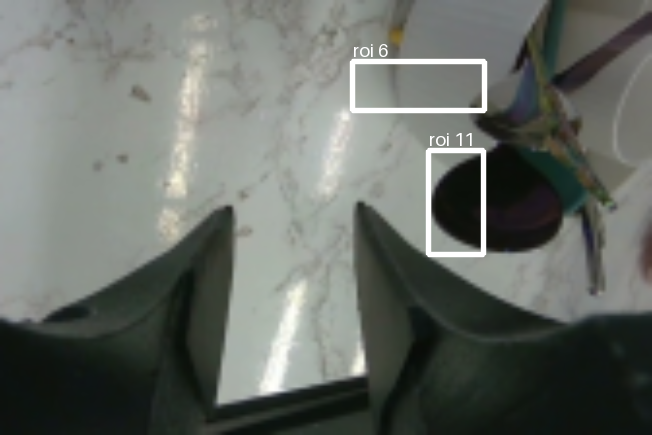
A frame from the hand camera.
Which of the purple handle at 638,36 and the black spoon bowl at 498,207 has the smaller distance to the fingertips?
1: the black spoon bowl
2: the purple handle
1: the black spoon bowl
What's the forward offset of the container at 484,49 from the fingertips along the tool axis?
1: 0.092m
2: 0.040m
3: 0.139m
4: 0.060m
1: 0.092m
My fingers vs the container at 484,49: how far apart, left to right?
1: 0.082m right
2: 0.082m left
1: 0.082m right
